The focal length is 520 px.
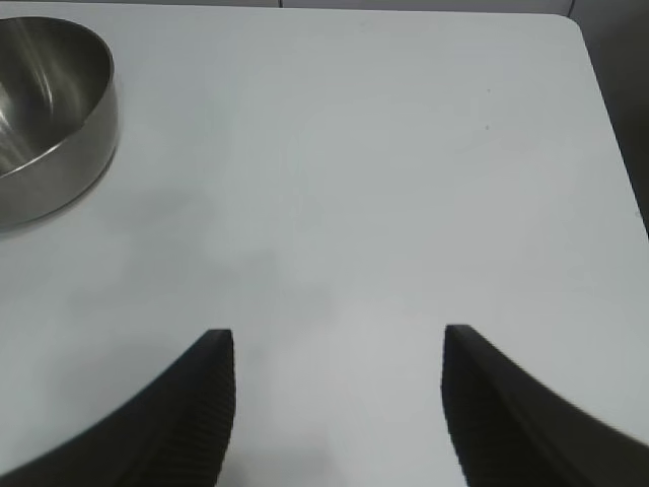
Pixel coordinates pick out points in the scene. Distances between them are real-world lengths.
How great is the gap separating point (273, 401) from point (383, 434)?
0.070 m

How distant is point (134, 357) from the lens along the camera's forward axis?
341 mm

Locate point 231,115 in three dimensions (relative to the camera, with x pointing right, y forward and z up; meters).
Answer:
(-0.093, 0.504, 0.113)

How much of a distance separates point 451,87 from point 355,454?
0.373m

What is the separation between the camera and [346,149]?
0.470m

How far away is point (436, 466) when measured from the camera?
0.297m

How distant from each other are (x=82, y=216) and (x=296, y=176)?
17.6 centimetres

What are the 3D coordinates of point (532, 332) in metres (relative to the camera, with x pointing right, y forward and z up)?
(0.138, 0.351, -0.067)

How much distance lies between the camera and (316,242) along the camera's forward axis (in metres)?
0.401

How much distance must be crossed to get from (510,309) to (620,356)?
0.071m

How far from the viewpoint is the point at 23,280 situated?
1.249 feet

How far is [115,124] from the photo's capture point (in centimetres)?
43.1

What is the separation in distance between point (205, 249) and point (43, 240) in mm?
126

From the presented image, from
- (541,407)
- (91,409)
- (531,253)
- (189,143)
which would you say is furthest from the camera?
(189,143)

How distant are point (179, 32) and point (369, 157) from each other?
0.974ft

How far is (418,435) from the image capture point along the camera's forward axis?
1.011ft

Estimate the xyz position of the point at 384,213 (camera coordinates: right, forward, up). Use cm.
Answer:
(4.6, 42.1, 1.5)

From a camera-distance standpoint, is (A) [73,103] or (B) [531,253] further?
(A) [73,103]

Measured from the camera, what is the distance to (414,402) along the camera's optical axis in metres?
0.321

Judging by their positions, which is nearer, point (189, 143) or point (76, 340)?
point (76, 340)

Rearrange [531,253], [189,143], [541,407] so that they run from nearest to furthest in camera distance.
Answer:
[541,407], [531,253], [189,143]

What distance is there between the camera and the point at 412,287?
0.375m
